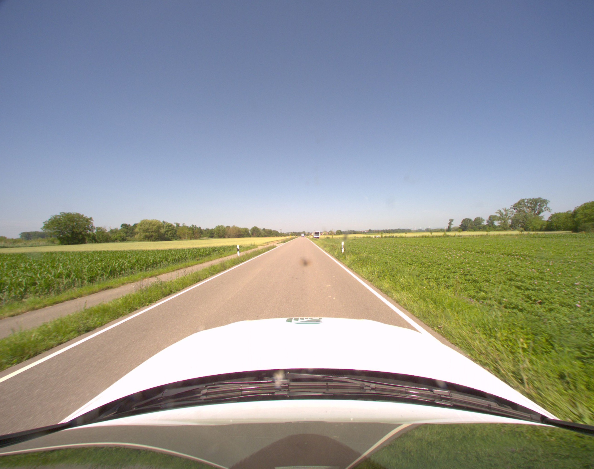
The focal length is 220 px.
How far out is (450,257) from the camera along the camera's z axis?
1371cm

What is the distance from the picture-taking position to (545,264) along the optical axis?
36.2 ft

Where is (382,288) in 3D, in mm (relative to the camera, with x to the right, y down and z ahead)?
(2235, 1491, 6110)

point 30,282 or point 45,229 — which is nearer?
point 30,282

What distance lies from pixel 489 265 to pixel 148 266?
727 inches

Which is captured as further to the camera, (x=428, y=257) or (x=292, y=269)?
(x=428, y=257)

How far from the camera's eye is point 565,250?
1785 cm

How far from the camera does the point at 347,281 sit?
7235 millimetres

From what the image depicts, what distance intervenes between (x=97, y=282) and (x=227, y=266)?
18.1 ft

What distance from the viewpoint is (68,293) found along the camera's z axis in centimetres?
788

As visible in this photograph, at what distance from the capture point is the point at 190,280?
7.98 m

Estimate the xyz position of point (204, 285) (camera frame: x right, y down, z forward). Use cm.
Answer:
(-322, 172, 743)

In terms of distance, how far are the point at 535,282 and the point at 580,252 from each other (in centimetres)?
1774

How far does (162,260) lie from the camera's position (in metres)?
14.7

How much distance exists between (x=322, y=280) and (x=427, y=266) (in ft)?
21.1

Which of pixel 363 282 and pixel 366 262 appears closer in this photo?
pixel 363 282

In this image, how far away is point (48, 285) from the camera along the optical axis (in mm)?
7993

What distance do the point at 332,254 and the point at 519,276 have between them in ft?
33.7

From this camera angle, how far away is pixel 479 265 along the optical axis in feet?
36.5

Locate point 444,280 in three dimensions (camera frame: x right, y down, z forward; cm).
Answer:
(451, 148, 703)

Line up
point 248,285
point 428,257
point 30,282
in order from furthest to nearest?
point 428,257, point 30,282, point 248,285

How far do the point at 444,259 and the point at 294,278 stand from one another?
9.91m

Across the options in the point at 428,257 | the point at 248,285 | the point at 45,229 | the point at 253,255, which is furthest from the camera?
the point at 45,229
